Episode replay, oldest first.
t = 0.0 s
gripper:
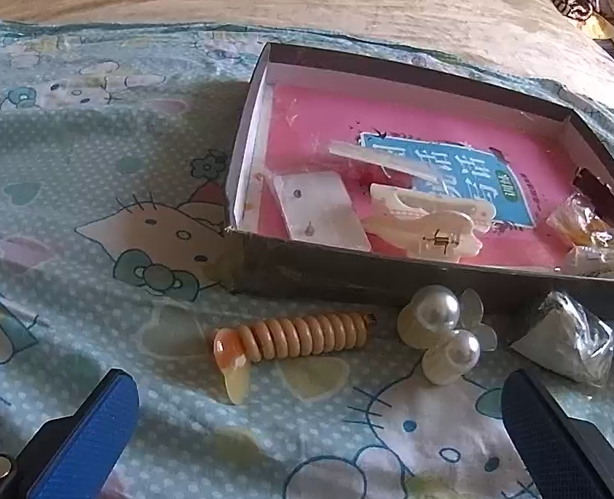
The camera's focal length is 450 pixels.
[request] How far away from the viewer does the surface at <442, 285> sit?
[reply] 7.9 inches.
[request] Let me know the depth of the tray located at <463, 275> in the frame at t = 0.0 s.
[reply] 7.7 inches.
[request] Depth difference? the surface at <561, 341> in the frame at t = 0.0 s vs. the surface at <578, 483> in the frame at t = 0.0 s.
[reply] 5.0 inches.
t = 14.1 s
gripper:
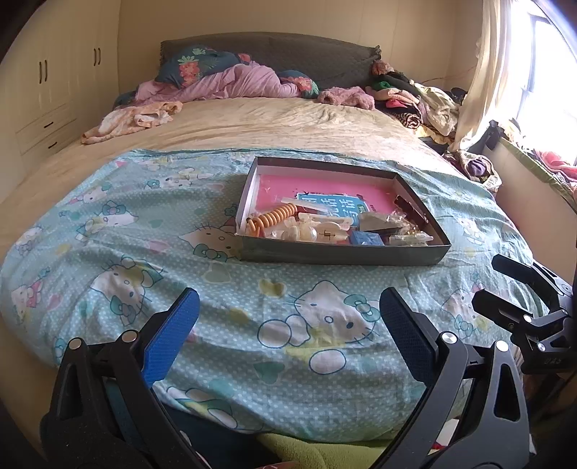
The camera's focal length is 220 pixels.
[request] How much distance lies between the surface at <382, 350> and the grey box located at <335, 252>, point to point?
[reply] 4.8 inches.
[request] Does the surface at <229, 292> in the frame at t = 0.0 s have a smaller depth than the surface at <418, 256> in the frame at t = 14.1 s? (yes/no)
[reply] Yes.
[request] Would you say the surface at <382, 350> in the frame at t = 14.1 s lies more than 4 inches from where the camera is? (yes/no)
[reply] Yes.
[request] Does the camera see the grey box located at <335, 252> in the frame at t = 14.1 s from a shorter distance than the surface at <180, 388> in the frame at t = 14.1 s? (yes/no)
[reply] No.
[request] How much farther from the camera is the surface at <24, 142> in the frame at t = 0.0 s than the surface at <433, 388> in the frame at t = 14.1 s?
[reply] 8.8 inches.
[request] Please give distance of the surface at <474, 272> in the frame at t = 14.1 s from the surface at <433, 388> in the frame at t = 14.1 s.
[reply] 14.0 inches.
